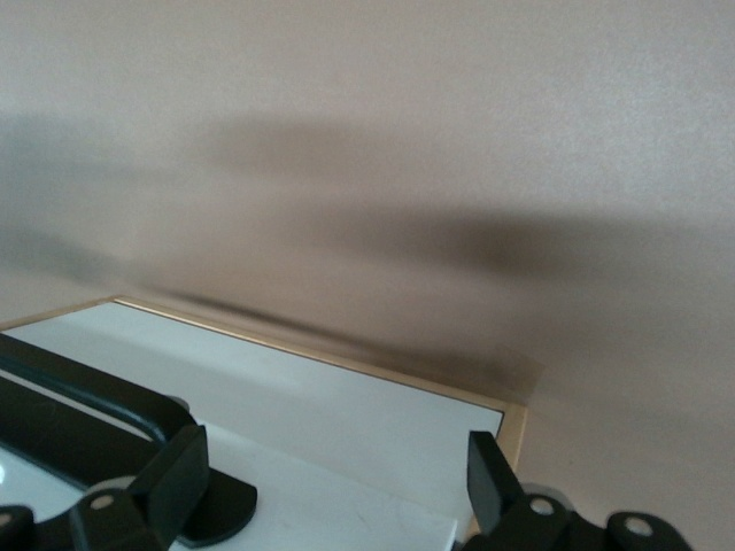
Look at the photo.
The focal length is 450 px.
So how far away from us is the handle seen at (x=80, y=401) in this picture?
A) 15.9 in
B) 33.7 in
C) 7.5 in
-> C)
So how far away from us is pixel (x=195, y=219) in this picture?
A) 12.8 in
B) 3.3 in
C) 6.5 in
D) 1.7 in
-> A)
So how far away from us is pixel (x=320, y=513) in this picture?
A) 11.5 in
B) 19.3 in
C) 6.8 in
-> C)
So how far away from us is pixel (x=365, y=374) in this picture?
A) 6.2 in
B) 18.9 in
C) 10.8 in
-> C)
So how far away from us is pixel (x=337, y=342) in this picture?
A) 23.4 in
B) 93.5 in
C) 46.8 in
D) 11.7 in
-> D)
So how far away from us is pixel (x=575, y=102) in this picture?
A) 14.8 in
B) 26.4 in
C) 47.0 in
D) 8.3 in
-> D)
